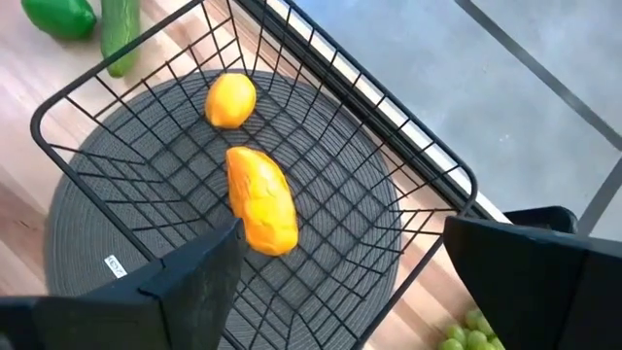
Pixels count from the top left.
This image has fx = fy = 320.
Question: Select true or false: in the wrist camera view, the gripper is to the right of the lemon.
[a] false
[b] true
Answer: b

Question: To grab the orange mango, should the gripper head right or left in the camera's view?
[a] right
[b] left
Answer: b

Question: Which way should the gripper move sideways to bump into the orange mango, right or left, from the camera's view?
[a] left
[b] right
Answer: a

